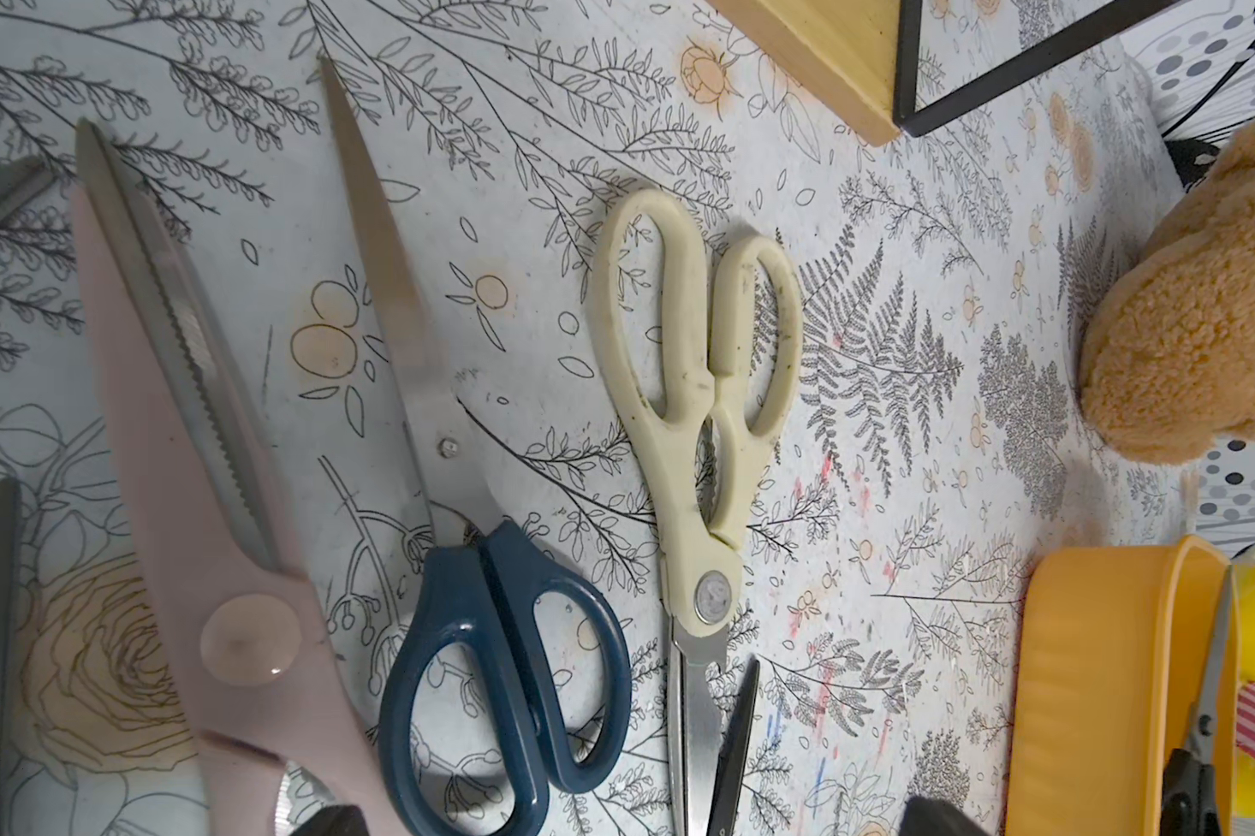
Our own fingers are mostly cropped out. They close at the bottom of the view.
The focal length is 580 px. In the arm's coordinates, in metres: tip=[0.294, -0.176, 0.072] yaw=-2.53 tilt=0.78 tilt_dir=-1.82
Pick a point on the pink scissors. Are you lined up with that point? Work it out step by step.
Pink scissors: at (217, 544)
Where the gripper would land, going straight down: (496, 731)
Offset right in the picture ≈ -0.053 m
Offset up in the picture ≈ 0.042 m
Picture right, in the arm's axes = (cos(yaw), sin(yaw)) = (cos(-2.53), sin(-2.53)) = (-0.819, -0.574)
Picture up, in the arm's axes = (-sin(yaw), cos(yaw)) = (0.574, -0.819)
Move = offset right · picture right + offset up · picture up = -0.053 · (-0.819, -0.574) + 0.042 · (0.574, -0.819) = (0.068, -0.004) m
New position = tip + move = (0.294, -0.176) + (0.068, -0.004) = (0.362, -0.180) m
Length of the move = √(0.068² + (-0.004)²) = 0.068 m
Lined up (within 0.02 m)? 0.068 ≥ 0.02, so no
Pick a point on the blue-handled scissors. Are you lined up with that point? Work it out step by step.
Blue-handled scissors: at (485, 584)
Where the gripper would land, going straight down: (496, 731)
Offset right in the picture ≈ -0.003 m
Offset up in the picture ≈ 0.032 m
Picture right, in the arm's axes = (cos(yaw), sin(yaw)) = (cos(-2.53), sin(-2.53)) = (-0.819, -0.574)
Picture up, in the arm's axes = (-sin(yaw), cos(yaw)) = (0.574, -0.819)
Move = offset right · picture right + offset up · picture up = -0.003 · (-0.819, -0.574) + 0.032 · (0.574, -0.819) = (0.021, -0.024) m
New position = tip + move = (0.294, -0.176) + (0.021, -0.024) = (0.315, -0.200) m
Length of the move = √(0.021² + (-0.024)²) = 0.032 m
Lined up (within 0.02 m)? 0.032 ≥ 0.02, so no
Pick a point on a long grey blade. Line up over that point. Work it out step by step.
Long grey blade: at (171, 309)
Where the gripper would land, going straight down: (496, 731)
Offset right in the picture ≈ -0.060 m
Offset up in the picture ≈ 0.083 m
Picture right, in the arm's axes = (cos(yaw), sin(yaw)) = (cos(-2.53), sin(-2.53)) = (-0.819, -0.574)
Picture up, in the arm's axes = (-sin(yaw), cos(yaw)) = (0.574, -0.819)
Move = offset right · picture right + offset up · picture up = -0.060 · (-0.819, -0.574) + 0.083 · (0.574, -0.819) = (0.097, -0.034) m
New position = tip + move = (0.294, -0.176) + (0.097, -0.034) = (0.391, -0.210) m
Length of the move = √(0.097² + (-0.034)²) = 0.103 m
Lined up before the move (within 0.02 m)? 0.103 ≥ 0.02, so no
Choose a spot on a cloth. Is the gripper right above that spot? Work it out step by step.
Cloth: at (542, 98)
Where the gripper would land, going straight down: (496, 731)
Offset right in the picture ≈ 0.017 m
Offset up in the picture ≈ 0.149 m
Picture right, in the arm's axes = (cos(yaw), sin(yaw)) = (cos(-2.53), sin(-2.53)) = (-0.819, -0.574)
Picture up, in the arm's axes = (-sin(yaw), cos(yaw)) = (0.574, -0.819)
Move = offset right · picture right + offset up · picture up = 0.017 · (-0.819, -0.574) + 0.149 · (0.574, -0.819) = (0.072, -0.132) m
New position = tip + move = (0.294, -0.176) + (0.072, -0.132) = (0.366, -0.308) m
Length of the move = √(0.072² + (-0.132)²) = 0.150 m
Lined up (within 0.02 m)? 0.150 ≥ 0.02, so no
